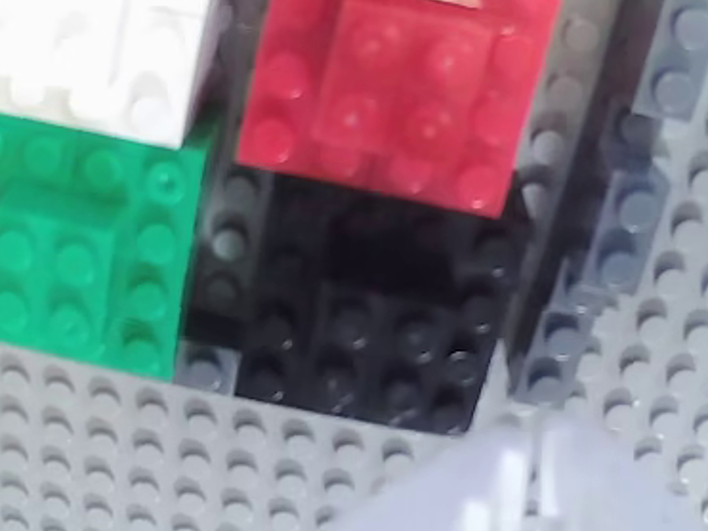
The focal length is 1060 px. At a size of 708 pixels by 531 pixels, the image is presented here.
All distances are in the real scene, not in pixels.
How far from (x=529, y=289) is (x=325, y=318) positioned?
0.040 meters

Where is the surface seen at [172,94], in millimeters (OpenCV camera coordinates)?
(-21, -19, 117)

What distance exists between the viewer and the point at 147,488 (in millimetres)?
170

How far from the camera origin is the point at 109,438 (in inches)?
6.50

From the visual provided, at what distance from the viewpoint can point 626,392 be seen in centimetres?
16.4

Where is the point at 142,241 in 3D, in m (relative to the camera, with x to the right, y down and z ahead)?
(-0.026, -0.003, 0.124)

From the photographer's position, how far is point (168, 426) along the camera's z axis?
16.6 cm

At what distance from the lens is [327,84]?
4.31 inches

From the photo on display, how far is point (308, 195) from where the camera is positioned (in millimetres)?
124

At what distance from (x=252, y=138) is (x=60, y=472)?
0.264ft

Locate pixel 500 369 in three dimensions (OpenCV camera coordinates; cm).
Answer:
(2.3, 1.6, 16.2)

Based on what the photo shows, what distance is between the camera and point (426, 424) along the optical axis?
0.133 meters

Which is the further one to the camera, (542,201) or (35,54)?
(542,201)

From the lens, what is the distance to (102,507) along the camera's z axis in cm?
17.3

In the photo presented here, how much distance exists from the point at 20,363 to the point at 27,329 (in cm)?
3.8

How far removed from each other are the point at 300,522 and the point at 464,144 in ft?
0.284

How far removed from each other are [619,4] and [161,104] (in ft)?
0.201

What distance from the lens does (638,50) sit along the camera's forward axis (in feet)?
0.400

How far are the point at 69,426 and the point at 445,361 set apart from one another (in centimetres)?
7.2

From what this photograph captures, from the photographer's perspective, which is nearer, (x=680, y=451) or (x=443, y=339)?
(x=443, y=339)
